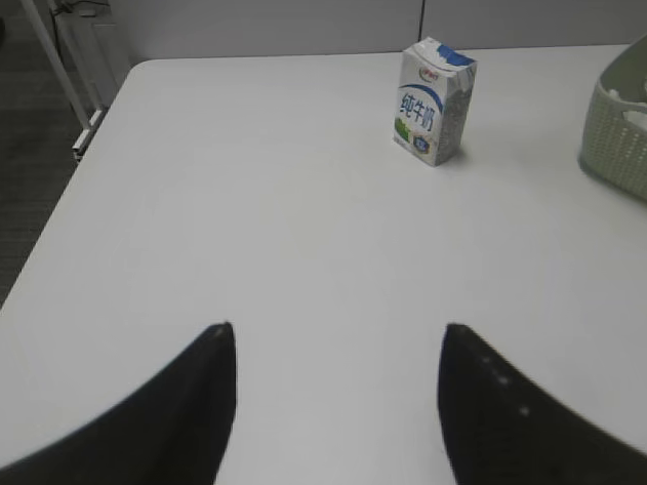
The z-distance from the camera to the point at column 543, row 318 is 40 centimeters.
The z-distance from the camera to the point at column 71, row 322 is 41 centimeters.
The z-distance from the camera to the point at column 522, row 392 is 9 centimeters.
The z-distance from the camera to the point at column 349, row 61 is 65 centimeters.
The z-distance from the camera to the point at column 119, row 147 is 56 centimeters.
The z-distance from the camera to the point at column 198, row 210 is 49 centimeters.
